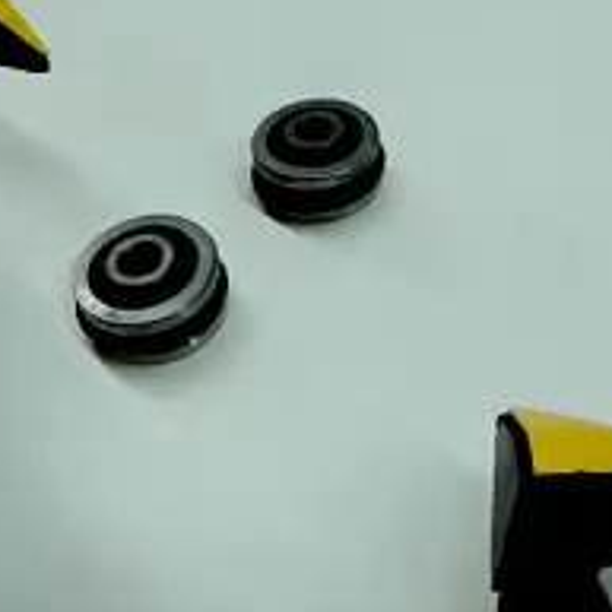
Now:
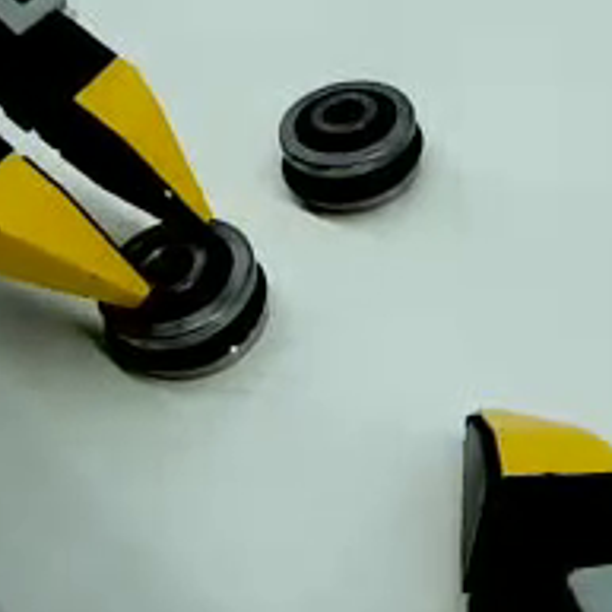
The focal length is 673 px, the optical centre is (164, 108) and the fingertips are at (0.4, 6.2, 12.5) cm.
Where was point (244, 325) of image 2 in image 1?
[205, 318]
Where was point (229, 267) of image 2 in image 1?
[195, 264]
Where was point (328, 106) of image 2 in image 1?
[298, 122]
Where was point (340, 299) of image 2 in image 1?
[302, 303]
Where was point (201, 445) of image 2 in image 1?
[162, 432]
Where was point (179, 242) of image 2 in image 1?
[148, 237]
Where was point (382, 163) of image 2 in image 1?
[346, 179]
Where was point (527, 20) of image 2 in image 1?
[499, 52]
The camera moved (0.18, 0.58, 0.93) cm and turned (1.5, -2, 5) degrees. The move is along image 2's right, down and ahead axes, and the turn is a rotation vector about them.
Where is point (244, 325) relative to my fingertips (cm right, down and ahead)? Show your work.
Same point in image 1: (205, 318)
Lens distortion: small
Corrected for the turn = (205, 318) rotated by (-1.5, 2, -5) degrees = (248, 333)
Shift in y = 333 - 325 = 8 px, too small to triangulate
Depth by eye ≈ 15.3 cm
Right of the camera ≈ 1.9 cm
Down from the camera ≈ 5.2 cm
Offset = (right, down, depth) - fingertips = (1.9, 5.2, 15.3) - (0.4, 6.2, 12.5) = (1.5, -1.0, 2.8) cm
Would the fingertips close on that exact spot? no
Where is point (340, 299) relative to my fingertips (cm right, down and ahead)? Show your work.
Same point in image 1: (302, 303)
Lens distortion: too large to triangulate
Depth by eye ≈ 16.2 cm
Right of the camera ≈ 4.5 cm
Down from the camera ≈ 4.9 cm
Offset = (right, down, depth) - fingertips = (4.5, 4.9, 16.2) - (0.4, 6.2, 12.5) = (4.1, -1.3, 3.7) cm
Would the fingertips close on that exact spot? no
